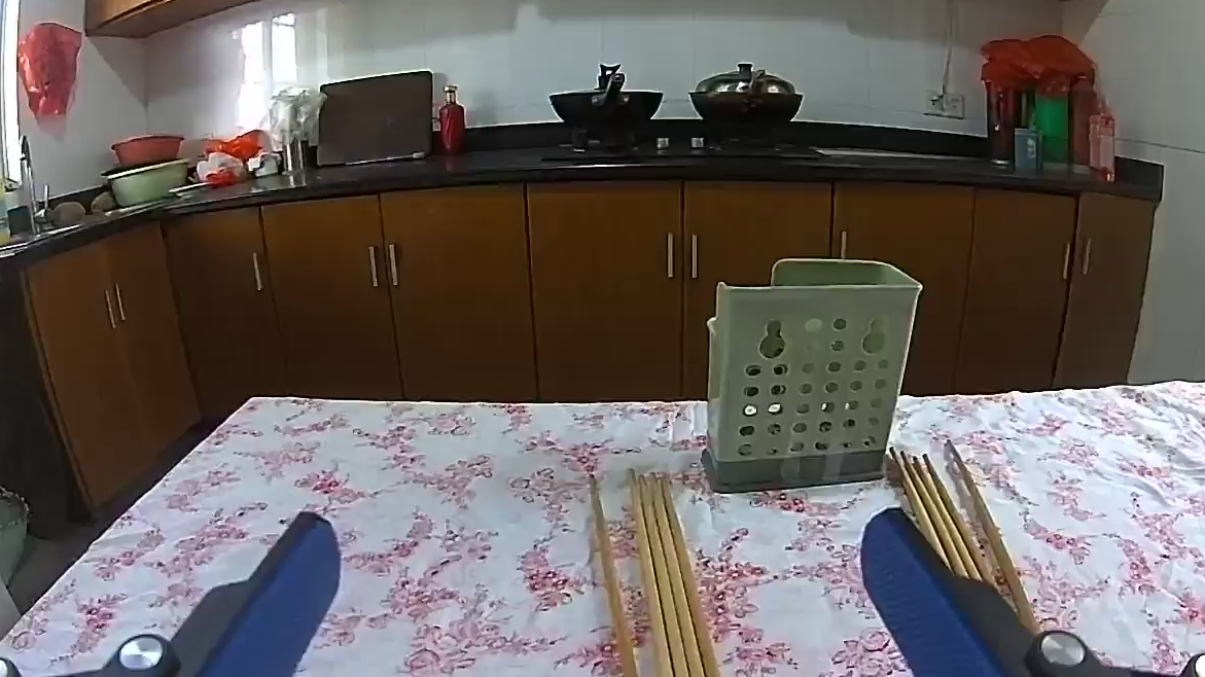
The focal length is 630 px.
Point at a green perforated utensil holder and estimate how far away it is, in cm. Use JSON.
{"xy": [804, 379], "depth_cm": 37.8}
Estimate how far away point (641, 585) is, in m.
0.322
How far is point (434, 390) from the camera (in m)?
1.649
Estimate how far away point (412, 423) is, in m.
0.506
